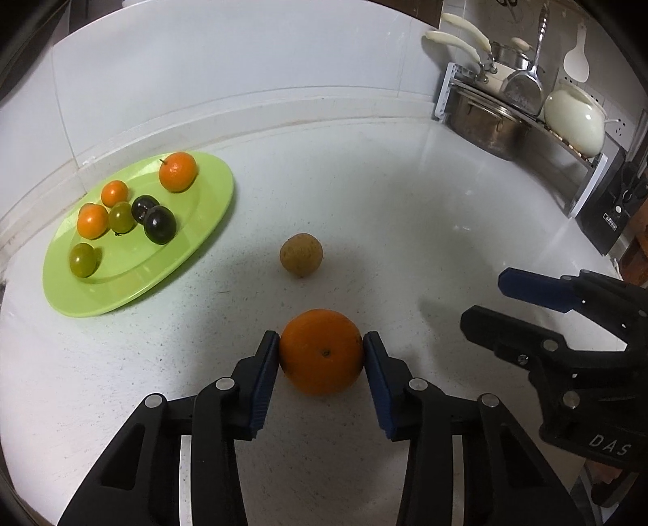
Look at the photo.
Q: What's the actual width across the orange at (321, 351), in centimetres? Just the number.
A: 3.7
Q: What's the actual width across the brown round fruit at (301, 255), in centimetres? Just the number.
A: 2.7
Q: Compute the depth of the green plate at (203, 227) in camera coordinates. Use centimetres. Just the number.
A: 16.4
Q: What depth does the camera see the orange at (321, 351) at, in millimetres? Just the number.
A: 100
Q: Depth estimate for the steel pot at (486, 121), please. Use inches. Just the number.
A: 14.2
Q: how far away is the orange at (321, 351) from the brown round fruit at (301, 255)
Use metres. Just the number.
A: 0.068
